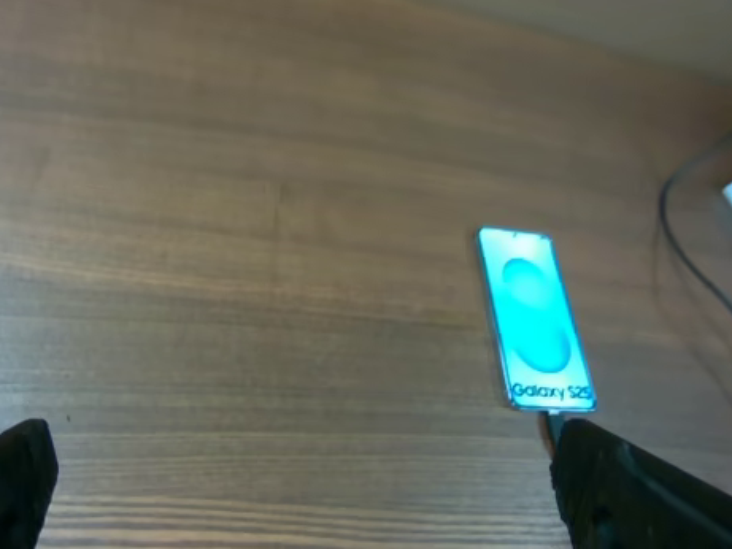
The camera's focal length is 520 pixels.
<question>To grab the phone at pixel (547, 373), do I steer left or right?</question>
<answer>right</answer>
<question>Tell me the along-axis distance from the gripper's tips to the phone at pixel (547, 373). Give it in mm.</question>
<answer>225</answer>
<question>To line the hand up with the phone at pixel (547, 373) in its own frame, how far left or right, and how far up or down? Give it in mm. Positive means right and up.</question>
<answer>170, -159</answer>
